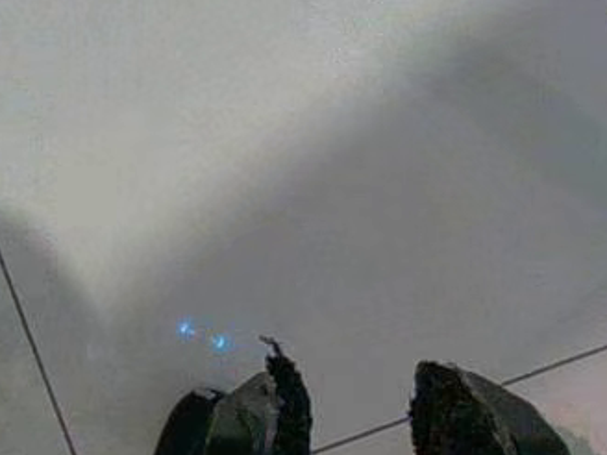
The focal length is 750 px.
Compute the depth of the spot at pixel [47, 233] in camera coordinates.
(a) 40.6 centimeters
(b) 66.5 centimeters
(b) 66.5 centimeters
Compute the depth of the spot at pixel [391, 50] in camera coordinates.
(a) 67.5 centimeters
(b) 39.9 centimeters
(a) 67.5 centimeters
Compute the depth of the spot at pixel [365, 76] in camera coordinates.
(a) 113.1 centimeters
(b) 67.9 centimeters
(b) 67.9 centimeters
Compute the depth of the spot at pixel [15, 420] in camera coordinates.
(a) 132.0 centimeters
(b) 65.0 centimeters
(b) 65.0 centimeters
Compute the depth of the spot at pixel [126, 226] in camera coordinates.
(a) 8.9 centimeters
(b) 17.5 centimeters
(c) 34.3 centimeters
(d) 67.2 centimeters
(d) 67.2 centimeters
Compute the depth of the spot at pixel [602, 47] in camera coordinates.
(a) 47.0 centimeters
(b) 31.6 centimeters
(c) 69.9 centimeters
(c) 69.9 centimeters
